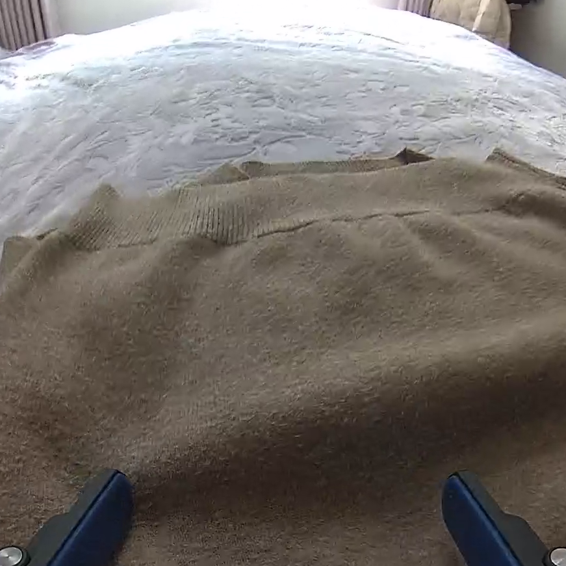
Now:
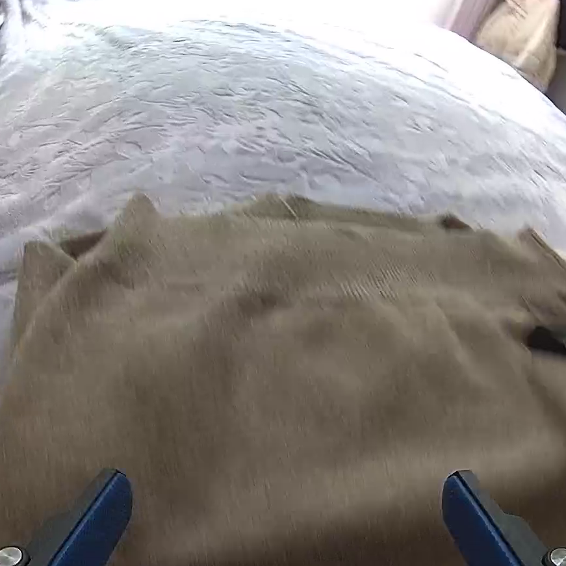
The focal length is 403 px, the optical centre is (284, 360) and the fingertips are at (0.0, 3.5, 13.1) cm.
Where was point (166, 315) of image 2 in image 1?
[119, 265]
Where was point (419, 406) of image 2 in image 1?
[383, 302]
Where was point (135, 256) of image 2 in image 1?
[97, 229]
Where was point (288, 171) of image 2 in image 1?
[242, 147]
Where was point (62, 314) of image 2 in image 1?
[29, 278]
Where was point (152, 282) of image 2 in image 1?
[111, 245]
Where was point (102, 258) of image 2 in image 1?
[67, 232]
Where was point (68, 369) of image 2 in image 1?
[31, 318]
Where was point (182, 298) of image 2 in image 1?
[138, 252]
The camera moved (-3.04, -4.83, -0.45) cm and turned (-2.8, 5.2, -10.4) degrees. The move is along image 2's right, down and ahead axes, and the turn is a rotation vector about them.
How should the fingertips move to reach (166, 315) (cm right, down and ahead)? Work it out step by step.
Match in image 1: (119, 265)
Lens distortion: too large to triangulate
Depth ~ 17.0 cm
Right of the camera ~ -5.2 cm
Down from the camera ~ -2.0 cm
From the fingertips = (right, down, depth) - fingertips = (-5.2, -2.0, 17.0) - (0.0, 3.5, 13.1) = (-5.2, -5.5, 3.9) cm
Would the fingertips close on that exact spot? no
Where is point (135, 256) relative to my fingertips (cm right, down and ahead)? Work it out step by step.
Match in image 1: (97, 229)
Lens distortion: too large to triangulate
Depth ~ 18.6 cm
Right of the camera ~ -7.4 cm
Down from the camera ~ -5.2 cm
From the fingertips = (right, down, depth) - fingertips = (-7.4, -5.2, 18.6) - (0.0, 3.5, 13.1) = (-7.4, -8.7, 5.5) cm
Would the fingertips close on that exact spot? no
